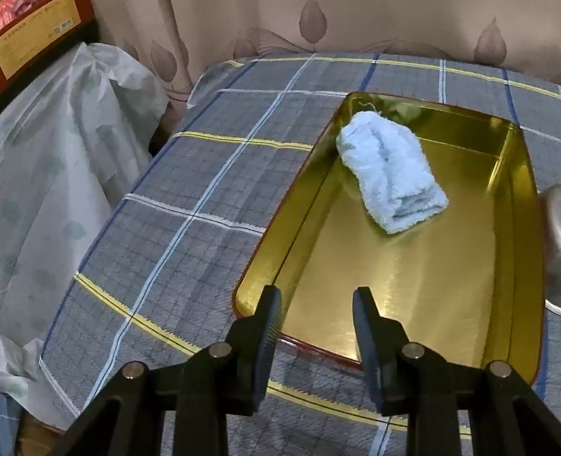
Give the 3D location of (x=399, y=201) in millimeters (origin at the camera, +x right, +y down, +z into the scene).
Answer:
(85, -18, 198)

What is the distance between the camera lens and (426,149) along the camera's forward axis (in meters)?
0.260

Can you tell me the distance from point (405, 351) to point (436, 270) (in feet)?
0.464

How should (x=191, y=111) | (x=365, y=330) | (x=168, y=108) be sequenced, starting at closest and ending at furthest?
(x=365, y=330) < (x=191, y=111) < (x=168, y=108)

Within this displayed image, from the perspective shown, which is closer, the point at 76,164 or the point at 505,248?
the point at 505,248

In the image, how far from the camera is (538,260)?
0.422 ft

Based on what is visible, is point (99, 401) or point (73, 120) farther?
point (73, 120)

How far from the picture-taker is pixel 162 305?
0.221 m

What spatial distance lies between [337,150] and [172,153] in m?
0.206

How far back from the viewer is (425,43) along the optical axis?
0.344 meters

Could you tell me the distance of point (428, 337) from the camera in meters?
0.167

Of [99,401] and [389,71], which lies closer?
[99,401]

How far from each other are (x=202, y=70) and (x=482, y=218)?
1.616ft

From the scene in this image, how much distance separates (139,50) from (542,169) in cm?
79.4

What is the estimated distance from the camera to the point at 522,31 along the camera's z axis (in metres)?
0.239

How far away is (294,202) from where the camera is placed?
21.1 cm

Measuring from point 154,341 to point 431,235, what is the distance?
0.232m

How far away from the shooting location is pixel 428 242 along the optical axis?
20.6cm

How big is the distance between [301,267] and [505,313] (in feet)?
0.512

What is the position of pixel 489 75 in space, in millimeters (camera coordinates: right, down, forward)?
(304, -226, 310)

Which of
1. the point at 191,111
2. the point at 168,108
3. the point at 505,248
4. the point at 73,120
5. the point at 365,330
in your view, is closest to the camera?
the point at 365,330

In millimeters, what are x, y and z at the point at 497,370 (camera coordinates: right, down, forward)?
(58, 41, 58)

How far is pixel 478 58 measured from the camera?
0.314 metres
